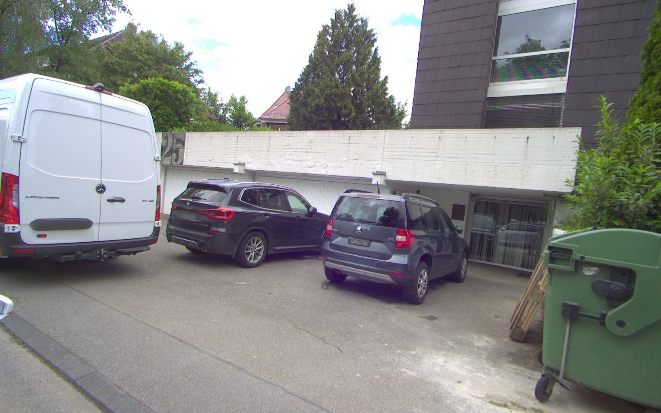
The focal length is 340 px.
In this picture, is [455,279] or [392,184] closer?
[455,279]

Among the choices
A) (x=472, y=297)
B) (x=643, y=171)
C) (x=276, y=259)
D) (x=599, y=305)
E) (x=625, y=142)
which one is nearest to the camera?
(x=599, y=305)

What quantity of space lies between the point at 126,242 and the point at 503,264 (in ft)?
32.4

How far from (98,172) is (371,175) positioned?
21.4ft

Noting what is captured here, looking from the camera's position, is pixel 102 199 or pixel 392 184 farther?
pixel 392 184

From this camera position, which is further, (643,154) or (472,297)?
(472,297)

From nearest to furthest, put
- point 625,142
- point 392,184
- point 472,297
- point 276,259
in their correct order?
point 625,142
point 472,297
point 276,259
point 392,184

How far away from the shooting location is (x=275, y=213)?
709 cm

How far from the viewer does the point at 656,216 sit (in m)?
3.86

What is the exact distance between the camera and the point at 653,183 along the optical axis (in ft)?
11.7

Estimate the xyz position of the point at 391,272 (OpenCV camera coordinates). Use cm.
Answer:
(87, 80, 496)

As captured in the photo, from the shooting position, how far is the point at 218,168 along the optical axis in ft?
42.1

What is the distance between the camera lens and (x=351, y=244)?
18.3 feet

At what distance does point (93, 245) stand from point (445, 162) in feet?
24.3

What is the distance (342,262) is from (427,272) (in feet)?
4.43

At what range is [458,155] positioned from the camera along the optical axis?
27.3ft

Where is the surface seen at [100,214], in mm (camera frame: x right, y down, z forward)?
(-3223, -14, 4721)

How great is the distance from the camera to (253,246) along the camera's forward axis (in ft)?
21.9

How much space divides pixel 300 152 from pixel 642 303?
9366 mm

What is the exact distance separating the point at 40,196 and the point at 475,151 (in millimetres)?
8155

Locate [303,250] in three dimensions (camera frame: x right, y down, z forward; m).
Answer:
(-0.69, 0.79, 8.10)

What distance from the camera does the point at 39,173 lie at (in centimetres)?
414

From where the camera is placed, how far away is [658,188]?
369cm
